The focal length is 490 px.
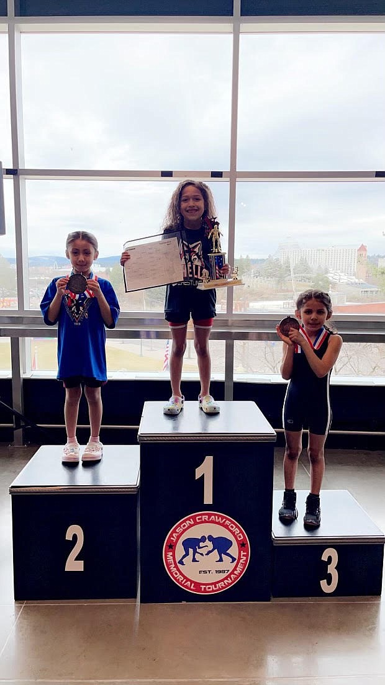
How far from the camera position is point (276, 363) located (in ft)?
13.7

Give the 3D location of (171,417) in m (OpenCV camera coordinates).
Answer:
(-0.10, 0.36, 2.34)

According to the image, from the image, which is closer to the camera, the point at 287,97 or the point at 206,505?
the point at 206,505

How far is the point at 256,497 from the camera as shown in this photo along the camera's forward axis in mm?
2100

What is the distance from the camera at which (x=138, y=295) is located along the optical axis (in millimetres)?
4098

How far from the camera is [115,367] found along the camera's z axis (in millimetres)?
4207

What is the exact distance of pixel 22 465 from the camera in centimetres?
355

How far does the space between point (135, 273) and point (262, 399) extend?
1.98 m

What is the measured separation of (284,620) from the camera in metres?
2.03

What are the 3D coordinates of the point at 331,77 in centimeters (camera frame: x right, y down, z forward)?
(106, -203, 378)

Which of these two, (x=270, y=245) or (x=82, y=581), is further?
(x=270, y=245)

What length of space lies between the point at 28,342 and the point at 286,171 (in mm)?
2519

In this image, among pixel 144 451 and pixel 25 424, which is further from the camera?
pixel 25 424

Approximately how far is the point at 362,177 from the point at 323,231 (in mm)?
493

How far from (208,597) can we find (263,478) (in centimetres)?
58

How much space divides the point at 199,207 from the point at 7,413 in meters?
2.61

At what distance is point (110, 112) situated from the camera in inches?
150

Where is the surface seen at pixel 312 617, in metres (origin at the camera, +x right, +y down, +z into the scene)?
(0.50, 1.15, 2.05)

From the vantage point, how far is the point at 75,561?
2.15 metres

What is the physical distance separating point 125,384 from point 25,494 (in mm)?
1971

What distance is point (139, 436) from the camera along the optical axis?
2053 millimetres
